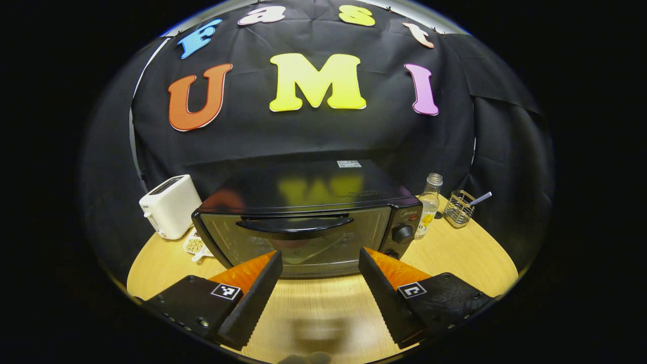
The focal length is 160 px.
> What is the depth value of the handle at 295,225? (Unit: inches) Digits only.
6.3
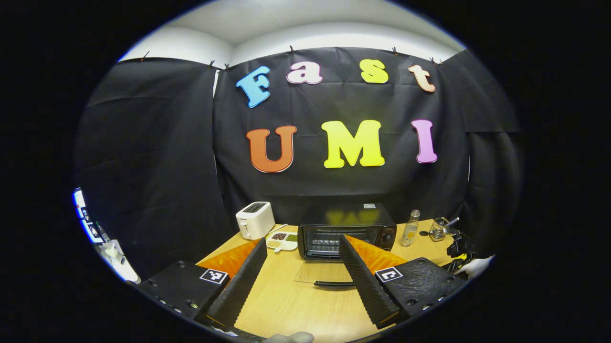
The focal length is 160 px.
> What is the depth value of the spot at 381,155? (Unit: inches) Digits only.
29.8
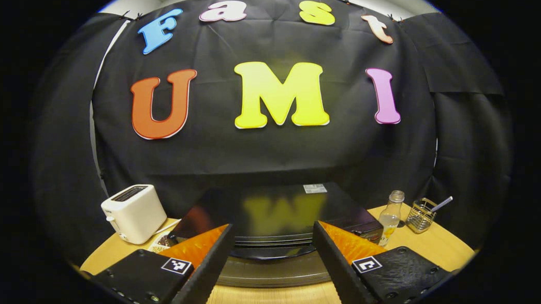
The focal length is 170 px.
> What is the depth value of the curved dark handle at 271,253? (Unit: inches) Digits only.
6.4
